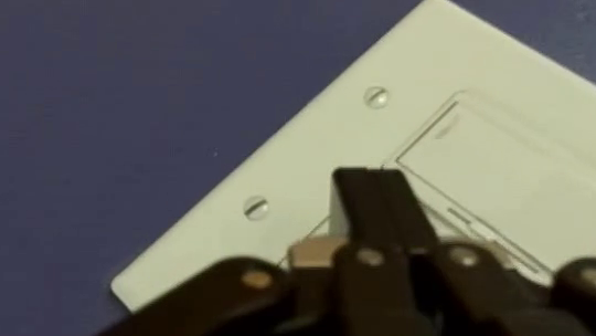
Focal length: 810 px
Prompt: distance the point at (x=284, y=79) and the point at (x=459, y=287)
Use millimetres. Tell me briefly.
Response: Roughly 125 mm.

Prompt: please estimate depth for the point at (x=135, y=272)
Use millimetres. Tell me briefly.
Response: It's 206 mm away.

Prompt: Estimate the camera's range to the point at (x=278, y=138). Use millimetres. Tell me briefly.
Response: The depth is 222 mm.

